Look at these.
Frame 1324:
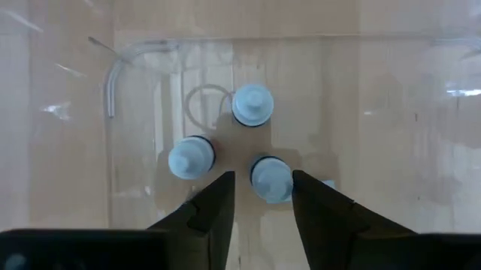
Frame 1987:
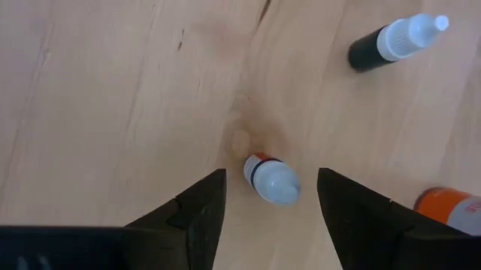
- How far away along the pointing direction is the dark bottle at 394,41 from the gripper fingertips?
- Around 0.8 inches.
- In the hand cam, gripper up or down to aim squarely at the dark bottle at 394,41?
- Up.
